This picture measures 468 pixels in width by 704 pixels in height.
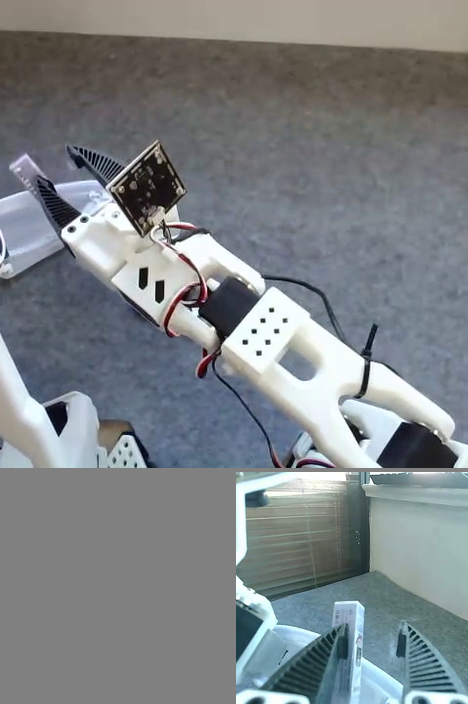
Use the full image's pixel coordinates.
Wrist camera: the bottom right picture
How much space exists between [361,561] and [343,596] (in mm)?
190

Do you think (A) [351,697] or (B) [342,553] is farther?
(B) [342,553]

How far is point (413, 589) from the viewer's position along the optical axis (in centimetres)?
57.4

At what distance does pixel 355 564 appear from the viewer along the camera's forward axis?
69.0 centimetres

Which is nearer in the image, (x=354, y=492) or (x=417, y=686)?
(x=417, y=686)

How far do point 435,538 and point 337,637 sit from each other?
1.410ft

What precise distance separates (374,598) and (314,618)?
0.515 ft

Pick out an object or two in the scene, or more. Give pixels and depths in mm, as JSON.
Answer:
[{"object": "box", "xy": [350, 632], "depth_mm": 125}]

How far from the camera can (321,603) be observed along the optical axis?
523 mm

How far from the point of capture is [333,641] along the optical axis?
0.11 m

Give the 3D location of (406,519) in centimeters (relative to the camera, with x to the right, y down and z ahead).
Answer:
(13.5, -16.8, 53.0)

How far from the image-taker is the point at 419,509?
0.48 metres

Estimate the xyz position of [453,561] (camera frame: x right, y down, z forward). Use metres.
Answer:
(0.216, -0.057, 0.452)

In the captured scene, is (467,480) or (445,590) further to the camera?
(445,590)

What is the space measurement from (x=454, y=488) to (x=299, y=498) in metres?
0.35

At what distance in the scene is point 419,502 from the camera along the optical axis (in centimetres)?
47.8

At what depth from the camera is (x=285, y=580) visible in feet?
1.99

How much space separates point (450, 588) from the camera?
473mm
